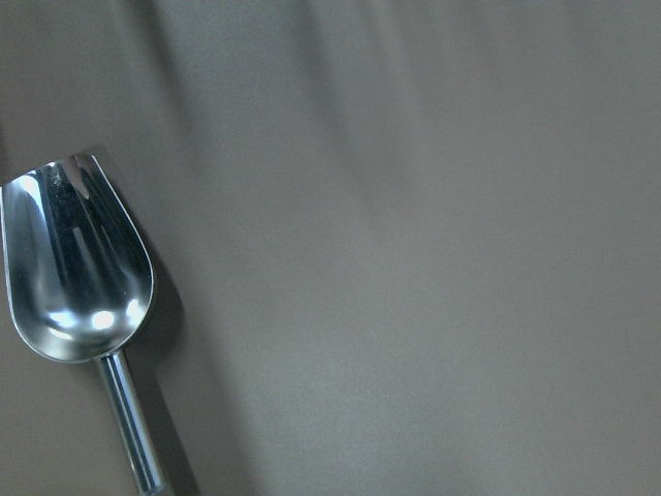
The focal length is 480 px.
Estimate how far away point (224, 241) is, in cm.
36.5
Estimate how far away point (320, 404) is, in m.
0.374
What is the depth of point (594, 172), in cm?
37.9
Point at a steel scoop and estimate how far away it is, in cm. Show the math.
Location: (76, 269)
Opposite edges: (19, 333), (144, 322)
Apparent size = √((144 - 19)² + (333 - 322)²) = 125 px
True size ≈ 8.3 cm
Distance = focal length × true size / apparent size = 480 × 8.3 / 125 = 31.9 cm
